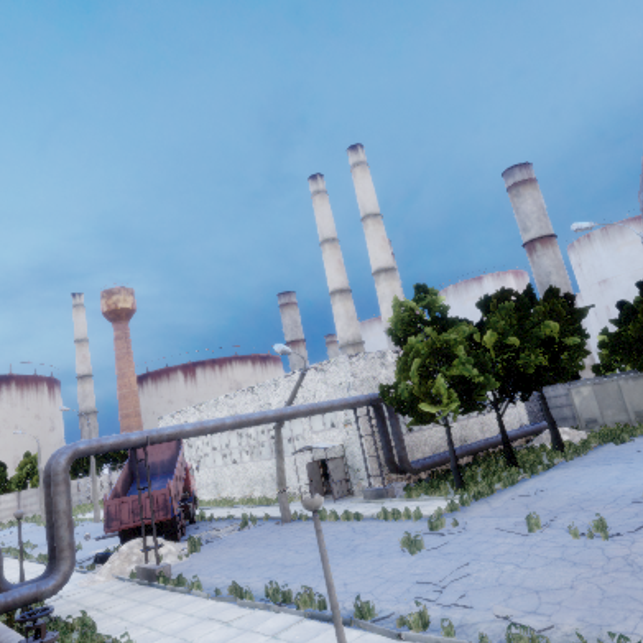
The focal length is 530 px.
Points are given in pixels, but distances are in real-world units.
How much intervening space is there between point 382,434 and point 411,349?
20.3 ft

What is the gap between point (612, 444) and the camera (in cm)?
3060

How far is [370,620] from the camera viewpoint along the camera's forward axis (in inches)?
459

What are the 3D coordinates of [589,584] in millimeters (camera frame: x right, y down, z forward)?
(5593, 5462, 11338)

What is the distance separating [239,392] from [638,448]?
1007 inches

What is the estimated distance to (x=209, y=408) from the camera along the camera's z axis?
4295 centimetres

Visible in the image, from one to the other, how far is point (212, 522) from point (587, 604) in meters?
25.7

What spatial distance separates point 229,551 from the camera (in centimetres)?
2243

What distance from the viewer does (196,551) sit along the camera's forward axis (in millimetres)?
23577

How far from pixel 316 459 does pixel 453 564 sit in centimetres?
1940

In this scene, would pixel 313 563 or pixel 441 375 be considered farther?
pixel 441 375

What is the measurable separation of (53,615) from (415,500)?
604 inches

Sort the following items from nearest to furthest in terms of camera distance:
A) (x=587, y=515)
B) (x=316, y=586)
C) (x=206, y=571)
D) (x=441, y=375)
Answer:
(x=316, y=586) < (x=587, y=515) < (x=206, y=571) < (x=441, y=375)

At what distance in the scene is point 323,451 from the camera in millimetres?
32844

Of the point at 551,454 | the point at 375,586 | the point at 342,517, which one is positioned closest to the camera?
the point at 375,586

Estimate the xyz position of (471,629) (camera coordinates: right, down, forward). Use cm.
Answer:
(285, 583, 1038)

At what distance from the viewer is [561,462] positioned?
1097 inches

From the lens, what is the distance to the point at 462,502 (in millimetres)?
21850

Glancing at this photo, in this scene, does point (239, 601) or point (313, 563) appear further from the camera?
point (313, 563)

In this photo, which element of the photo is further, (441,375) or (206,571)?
(441,375)

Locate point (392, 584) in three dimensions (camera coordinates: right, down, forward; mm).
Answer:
(1815, 6725, 13935)

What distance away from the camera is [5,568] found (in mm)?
30690

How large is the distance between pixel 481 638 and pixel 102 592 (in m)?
15.5
